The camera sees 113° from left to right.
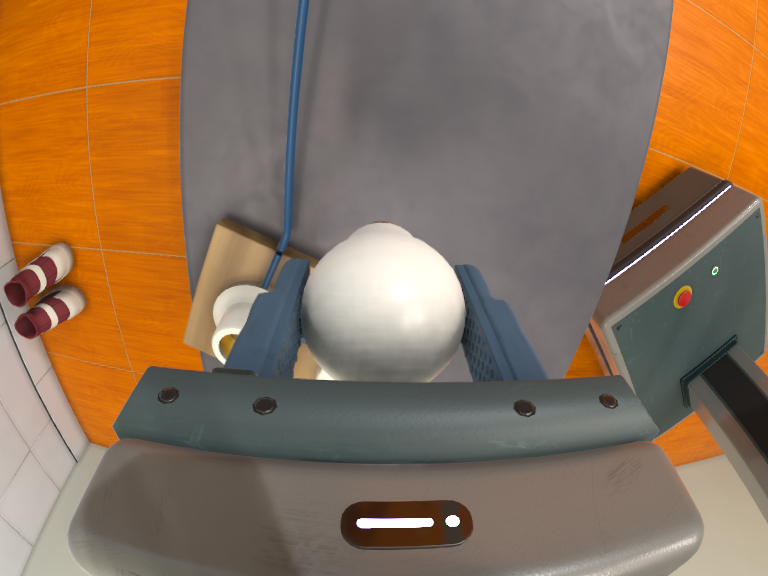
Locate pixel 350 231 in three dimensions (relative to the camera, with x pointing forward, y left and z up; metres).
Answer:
(0.302, 0.026, 0.044)

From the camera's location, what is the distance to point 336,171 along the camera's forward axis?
279 mm

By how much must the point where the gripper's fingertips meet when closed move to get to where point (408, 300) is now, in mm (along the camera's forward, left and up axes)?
(-50, -8, -6)

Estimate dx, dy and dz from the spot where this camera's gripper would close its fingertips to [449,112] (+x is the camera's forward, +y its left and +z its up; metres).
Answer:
(0.095, -0.048, 0.124)

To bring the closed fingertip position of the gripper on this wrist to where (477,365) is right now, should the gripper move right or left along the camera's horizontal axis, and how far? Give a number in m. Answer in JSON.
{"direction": "right", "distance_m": 0.031}

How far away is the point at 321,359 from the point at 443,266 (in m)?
0.05

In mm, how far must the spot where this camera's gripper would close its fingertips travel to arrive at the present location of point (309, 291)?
44

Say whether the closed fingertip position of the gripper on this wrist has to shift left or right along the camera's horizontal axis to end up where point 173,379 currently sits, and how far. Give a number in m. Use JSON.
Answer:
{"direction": "left", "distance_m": 0.043}

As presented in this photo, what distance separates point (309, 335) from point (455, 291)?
5.0 cm

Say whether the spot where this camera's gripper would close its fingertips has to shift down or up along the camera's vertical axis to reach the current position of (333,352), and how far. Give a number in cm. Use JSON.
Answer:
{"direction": "down", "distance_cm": 2.2}

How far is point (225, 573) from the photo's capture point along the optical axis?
0.128ft

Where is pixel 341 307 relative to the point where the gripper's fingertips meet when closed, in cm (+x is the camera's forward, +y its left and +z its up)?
(-4.9, 1.2, -0.8)

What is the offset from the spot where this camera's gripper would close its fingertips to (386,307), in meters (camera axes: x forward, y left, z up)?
(-0.052, -0.002, -0.008)

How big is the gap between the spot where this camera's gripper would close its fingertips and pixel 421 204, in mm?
146

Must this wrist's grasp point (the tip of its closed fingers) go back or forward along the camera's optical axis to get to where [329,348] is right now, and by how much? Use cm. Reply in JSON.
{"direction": "back", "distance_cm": 4.5}

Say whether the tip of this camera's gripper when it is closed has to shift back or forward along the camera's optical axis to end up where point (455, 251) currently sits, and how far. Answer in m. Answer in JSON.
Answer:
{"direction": "forward", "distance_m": 0.149}

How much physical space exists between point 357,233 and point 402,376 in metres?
0.07

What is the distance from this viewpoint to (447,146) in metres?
0.27

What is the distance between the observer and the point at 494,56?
238 mm

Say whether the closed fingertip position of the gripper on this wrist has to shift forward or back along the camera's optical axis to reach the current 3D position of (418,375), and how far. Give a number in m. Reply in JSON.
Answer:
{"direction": "back", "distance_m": 0.042}
